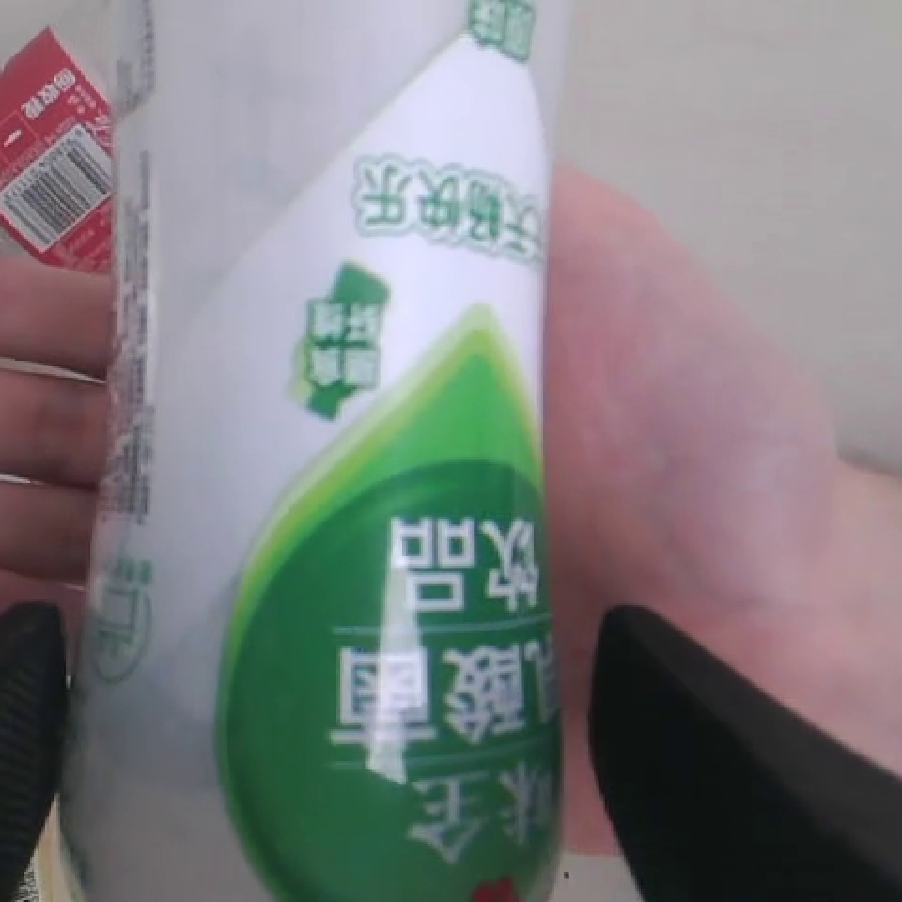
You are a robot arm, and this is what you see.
With x increasing rightward, is the step dx from the image centre to the palm positive?
yes

Are both of these false from the camera's view: 'the palm is left of the gripper' and 'the gripper is right of the palm'?
yes

